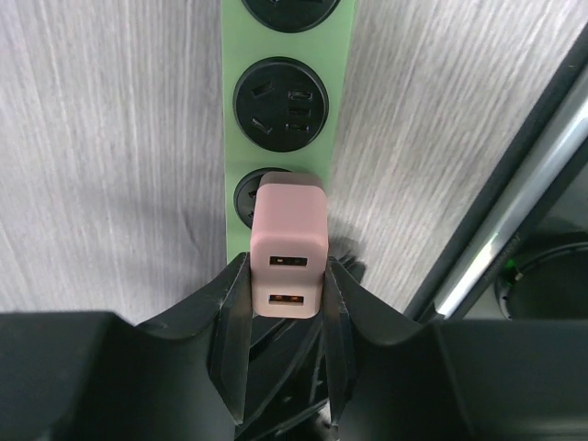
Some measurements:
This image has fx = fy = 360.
Prompt: Estimate depth: the spot at pixel (314, 63). (Unit: centimeters) No need to be exact.
Response: 13 cm

Prompt: closer to camera: the spot at pixel (289, 305) or the spot at pixel (512, 336)?
Response: the spot at pixel (512, 336)

Prompt: How far is the spot at pixel (305, 269) from me, looking through this camera (centimeters)? No need to be exact.
Response: 13 cm

Prompt: What's the z-distance of the spot at pixel (533, 244) from the camera (centimeters)? No need to be exact.
Response: 18 cm

